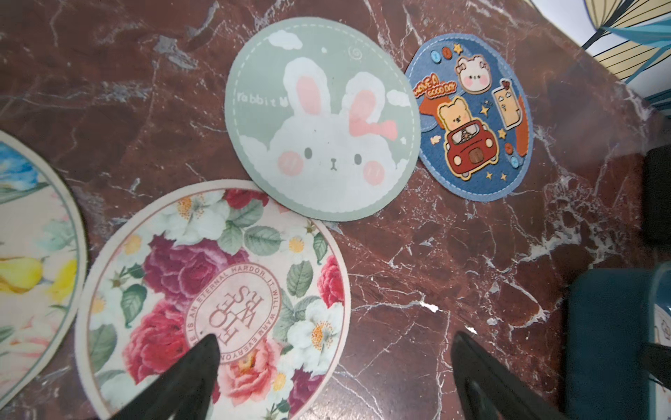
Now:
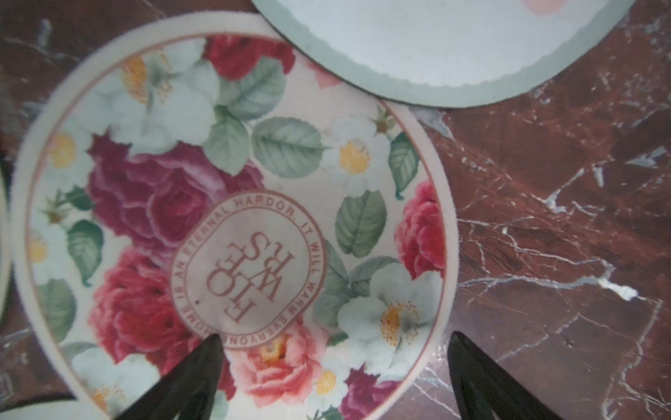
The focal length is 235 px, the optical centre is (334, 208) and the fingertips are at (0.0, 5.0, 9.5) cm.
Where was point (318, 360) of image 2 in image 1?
[275, 365]
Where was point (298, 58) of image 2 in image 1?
[270, 200]
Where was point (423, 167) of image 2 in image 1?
[330, 248]
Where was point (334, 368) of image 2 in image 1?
[284, 370]
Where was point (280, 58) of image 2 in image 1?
[261, 200]
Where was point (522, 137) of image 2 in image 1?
[374, 233]
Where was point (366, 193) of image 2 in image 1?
[302, 262]
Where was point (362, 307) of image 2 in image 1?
[301, 327]
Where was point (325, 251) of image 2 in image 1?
[281, 295]
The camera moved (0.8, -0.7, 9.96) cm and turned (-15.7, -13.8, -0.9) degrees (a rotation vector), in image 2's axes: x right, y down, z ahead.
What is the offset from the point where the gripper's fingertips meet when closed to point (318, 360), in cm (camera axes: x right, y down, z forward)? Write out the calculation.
Match in image 1: (275, 365)
Lens distortion: small, but non-square pixels can throw off triangulation
Depth by eye ≈ 10.7 cm
Right of the camera ≈ -0.7 cm
Down from the camera ≈ 6.5 cm
From the fingertips = (right, down, depth) - fingertips = (-0.7, 6.5, 10.7) - (0.0, 5.0, 9.5) = (-0.7, 1.5, 1.2) cm
Between the fingers? maybe
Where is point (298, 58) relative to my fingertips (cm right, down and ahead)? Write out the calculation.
Match in image 1: (270, 200)
Lens distortion: small, but non-square pixels can throw off triangulation
Depth by eye ≈ 8.9 cm
Right of the camera ≈ -1.4 cm
Down from the camera ≈ -5.3 cm
From the fingertips = (right, down, depth) - fingertips = (-1.4, -5.3, 8.9) - (0.0, 5.0, 9.5) = (-1.4, -10.3, -0.6) cm
Between the fingers? no
